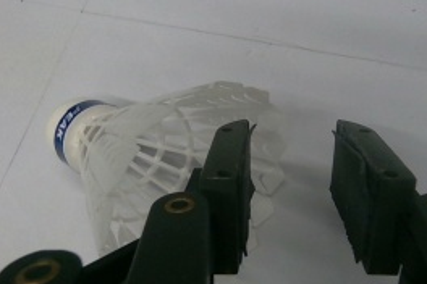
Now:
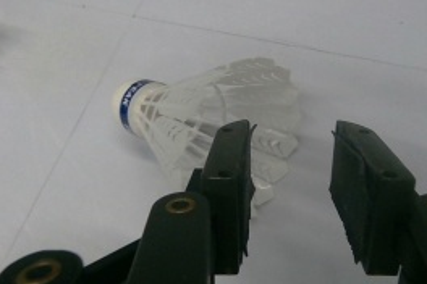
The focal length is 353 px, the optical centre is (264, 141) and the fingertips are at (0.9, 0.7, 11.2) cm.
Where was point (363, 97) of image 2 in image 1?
[364, 105]
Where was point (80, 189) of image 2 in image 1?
[21, 234]
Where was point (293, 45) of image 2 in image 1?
[277, 44]
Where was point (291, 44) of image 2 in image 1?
[275, 42]
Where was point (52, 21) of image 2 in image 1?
out of view
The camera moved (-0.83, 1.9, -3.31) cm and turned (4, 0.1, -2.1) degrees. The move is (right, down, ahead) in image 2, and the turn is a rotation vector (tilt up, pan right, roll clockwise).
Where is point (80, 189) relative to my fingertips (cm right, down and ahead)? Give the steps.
Same point in image 1: (21, 234)
Lens distortion: small
Corrected for the turn = (21, 234) rotated by (-4, -0.1, 2.1) degrees = (11, 252)
Parallax in x = 11 − 80 = -69 px
Pixels from centre = 11 − 264 = -253 px
Depth = (focal length × move right − pixels from centre × move ahead) / parallax = (353 × (-0.83) − (-253) × (-3.31)) / (-69) = (-292.99 − 837.43) / (-69) = -1130.42 / (-69) = 16.4 cm
Right of the camera = (x − centre x) × depth / focal length = (80 − 264) × 16.4 / 353 = -8.5 cm
Down from the camera = (y − centre y) × depth / focal length = (189 − 141) × 16.4 / 353 = 2.2 cm
Offset = (right, down, depth) − fingertips = (-8.5, 2.2, 16.4) − (0.9, 0.7, 11.2) = (-9.4, 1.5, 5.2) cm
Is that point where the fingertips would close? no
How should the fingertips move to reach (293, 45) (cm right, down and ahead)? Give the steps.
Same point in image 1: (277, 44)
Lens distortion: small
Corrected for the turn = (277, 44) rotated by (-4, -0.1, 2.1) degrees = (279, 71)
Parallax in y = 71 − 45 = 26 px
Pixels from centre = 71 − 141 = -70 px
Depth = (focal length × move down − pixels from centre × move ahead) / parallax = (353 × 1.9 − (-70) × (-3.31)) / 26 = (670.7 − 231.7) / 26 = 439 / 26 = 16.9 cm
Right of the camera = (x − centre x) × depth / focal length = (293 − 264) × 16.9 / 353 = 1.4 cm
Down from the camera = (y − centre y) × depth / focal length = (45 − 141) × 16.9 / 353 = -4.6 cm
Offset = (right, down, depth) − fingertips = (1.4, -4.6, 16.9) − (0.9, 0.7, 11.2) = (0.5, -5.3, 5.7) cm
Is that point where the fingertips would close? no
